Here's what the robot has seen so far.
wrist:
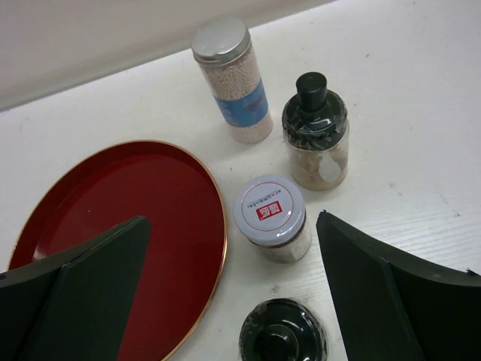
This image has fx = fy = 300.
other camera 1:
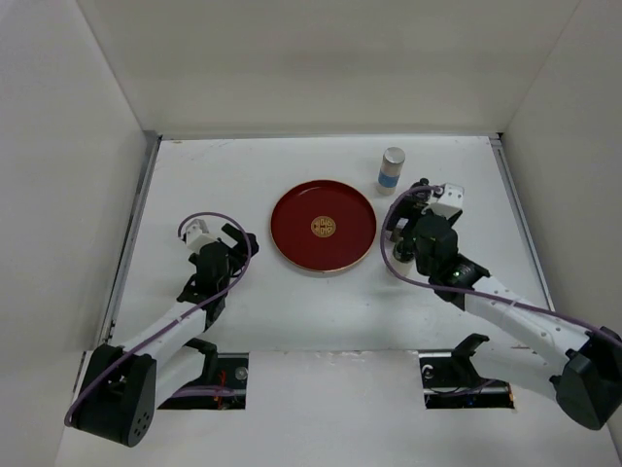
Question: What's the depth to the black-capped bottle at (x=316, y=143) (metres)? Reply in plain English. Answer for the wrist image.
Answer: Measured from the camera, the black-capped bottle at (x=316, y=143) is 0.266 m away.

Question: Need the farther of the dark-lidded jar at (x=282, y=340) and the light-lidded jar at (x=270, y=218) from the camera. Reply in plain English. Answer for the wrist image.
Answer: Of the pair the dark-lidded jar at (x=282, y=340) and the light-lidded jar at (x=270, y=218), the one farther out is the light-lidded jar.

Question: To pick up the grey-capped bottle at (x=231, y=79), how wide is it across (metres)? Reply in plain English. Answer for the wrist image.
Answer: The grey-capped bottle at (x=231, y=79) is roughly 0.055 m across.

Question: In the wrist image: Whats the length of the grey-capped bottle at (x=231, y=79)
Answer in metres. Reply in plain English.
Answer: The true length of the grey-capped bottle at (x=231, y=79), not its pixel size, is 0.152 m.

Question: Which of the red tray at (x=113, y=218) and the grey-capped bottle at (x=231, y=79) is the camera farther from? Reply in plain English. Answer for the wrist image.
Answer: Between the red tray at (x=113, y=218) and the grey-capped bottle at (x=231, y=79), the one lying at greater depth is the red tray.

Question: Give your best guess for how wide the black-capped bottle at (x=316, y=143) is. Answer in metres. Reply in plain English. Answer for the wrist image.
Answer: The black-capped bottle at (x=316, y=143) has a width of 0.061 m.

